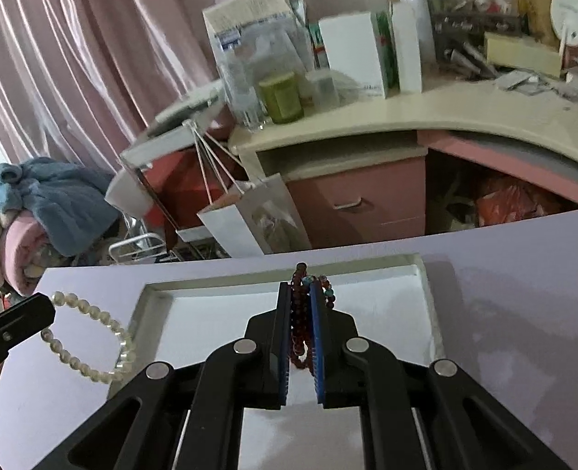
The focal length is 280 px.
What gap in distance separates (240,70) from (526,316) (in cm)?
58.4

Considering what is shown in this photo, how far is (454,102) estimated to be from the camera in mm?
449

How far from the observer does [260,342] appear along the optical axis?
8.5 centimetres

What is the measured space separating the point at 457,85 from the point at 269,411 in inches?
27.15

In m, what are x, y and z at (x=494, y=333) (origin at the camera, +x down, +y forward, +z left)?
(0.082, 0.174, -0.163)

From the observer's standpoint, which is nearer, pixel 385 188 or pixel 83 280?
pixel 83 280

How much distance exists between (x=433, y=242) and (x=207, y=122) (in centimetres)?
46.7

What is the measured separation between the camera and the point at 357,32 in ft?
1.427

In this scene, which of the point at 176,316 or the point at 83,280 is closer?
the point at 176,316

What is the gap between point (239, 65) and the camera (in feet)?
1.573

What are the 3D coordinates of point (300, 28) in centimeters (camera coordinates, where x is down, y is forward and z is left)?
(-43.1, 48.1, -1.9)

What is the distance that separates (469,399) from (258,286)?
23.8 centimetres

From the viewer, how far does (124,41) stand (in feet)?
2.164

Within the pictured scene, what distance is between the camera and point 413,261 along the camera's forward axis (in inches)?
9.02

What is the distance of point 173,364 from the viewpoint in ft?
0.822

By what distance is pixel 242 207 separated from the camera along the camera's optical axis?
0.554 m

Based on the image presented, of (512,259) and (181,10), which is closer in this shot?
(512,259)

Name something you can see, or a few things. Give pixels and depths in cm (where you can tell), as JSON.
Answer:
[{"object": "dark red bead strand", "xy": [300, 326]}, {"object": "lilac tabletop", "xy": [555, 335]}, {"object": "white tray", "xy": [394, 302], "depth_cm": 22.6}]
